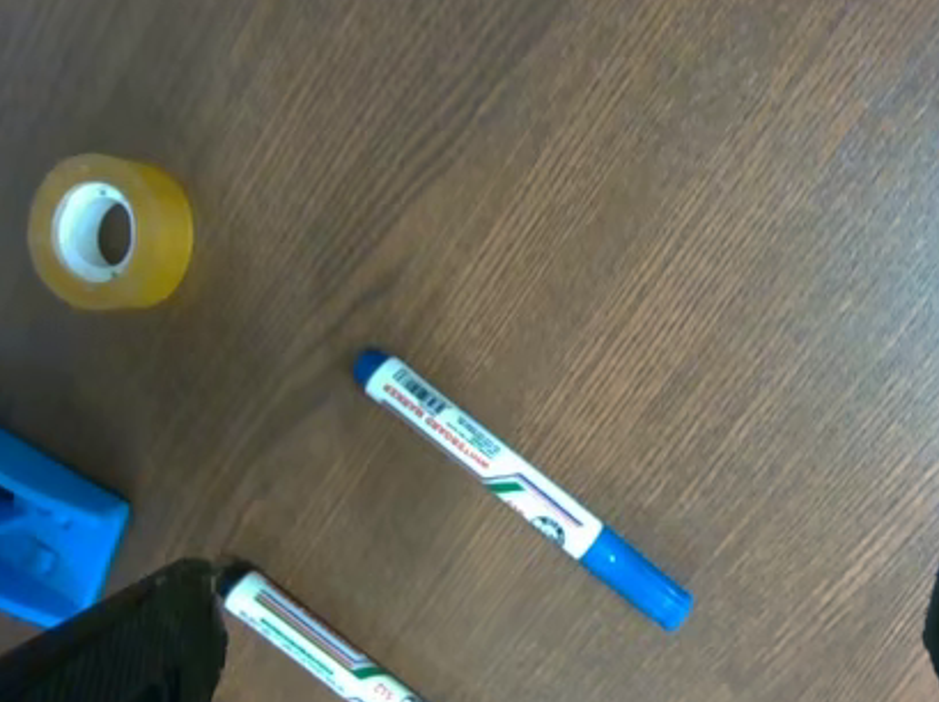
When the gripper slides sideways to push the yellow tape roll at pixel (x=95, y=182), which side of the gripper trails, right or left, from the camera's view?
right
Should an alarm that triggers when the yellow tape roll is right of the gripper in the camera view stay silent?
yes
